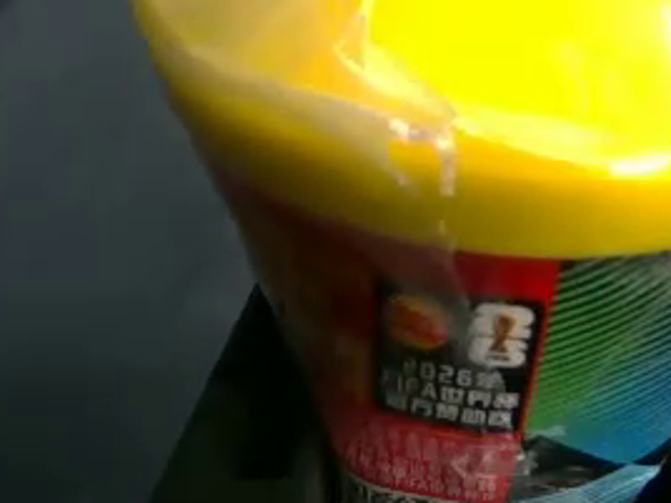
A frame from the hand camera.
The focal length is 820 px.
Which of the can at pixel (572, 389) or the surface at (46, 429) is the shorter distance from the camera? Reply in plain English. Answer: The can at pixel (572, 389) sits closer.
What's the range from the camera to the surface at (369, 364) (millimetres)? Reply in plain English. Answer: Its depth is about 63 mm.
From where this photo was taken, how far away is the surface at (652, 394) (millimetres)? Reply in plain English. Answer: It's about 62 mm away.
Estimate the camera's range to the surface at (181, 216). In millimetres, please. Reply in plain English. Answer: I'd say 320 mm.
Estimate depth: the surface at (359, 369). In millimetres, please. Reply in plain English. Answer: It's about 65 mm away.
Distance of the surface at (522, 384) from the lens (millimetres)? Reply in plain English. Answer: Around 59 mm.
